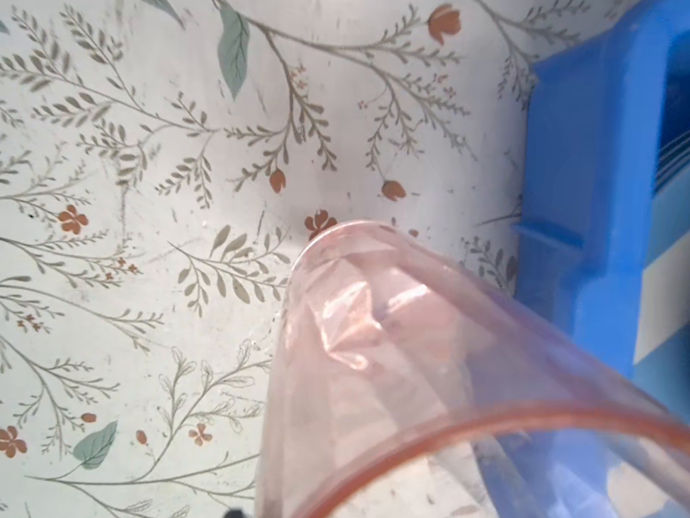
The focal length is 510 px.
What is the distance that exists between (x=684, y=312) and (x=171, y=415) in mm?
239

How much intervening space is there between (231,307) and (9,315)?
121 mm

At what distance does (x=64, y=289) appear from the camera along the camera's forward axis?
0.249 metres

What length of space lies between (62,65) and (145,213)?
7.9 cm

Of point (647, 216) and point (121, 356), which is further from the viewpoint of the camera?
point (121, 356)

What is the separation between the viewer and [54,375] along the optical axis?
257 millimetres

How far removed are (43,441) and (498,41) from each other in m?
0.305

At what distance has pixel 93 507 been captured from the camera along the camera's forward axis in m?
0.274

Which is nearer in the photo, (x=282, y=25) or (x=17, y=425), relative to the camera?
(x=282, y=25)

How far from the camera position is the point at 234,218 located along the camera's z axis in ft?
0.827

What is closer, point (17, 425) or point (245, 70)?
point (245, 70)

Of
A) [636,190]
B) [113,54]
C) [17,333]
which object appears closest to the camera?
[636,190]

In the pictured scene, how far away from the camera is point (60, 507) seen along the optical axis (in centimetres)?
27.2

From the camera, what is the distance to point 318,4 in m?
0.238

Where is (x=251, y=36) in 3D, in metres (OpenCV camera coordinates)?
(-0.046, -0.099, 0.237)

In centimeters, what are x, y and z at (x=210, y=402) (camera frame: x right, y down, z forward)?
(-7.4, 7.2, 27.0)

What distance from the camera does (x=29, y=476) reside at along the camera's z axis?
267 millimetres

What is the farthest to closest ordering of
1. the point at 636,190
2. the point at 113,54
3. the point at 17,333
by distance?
1. the point at 17,333
2. the point at 113,54
3. the point at 636,190

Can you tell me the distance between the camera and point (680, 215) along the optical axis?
0.728 feet

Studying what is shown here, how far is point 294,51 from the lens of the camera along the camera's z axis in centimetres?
24.0

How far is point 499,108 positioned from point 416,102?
38mm

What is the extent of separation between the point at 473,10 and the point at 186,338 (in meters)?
0.204

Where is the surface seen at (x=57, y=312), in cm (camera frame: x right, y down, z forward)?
(-15.5, 2.7, 25.1)
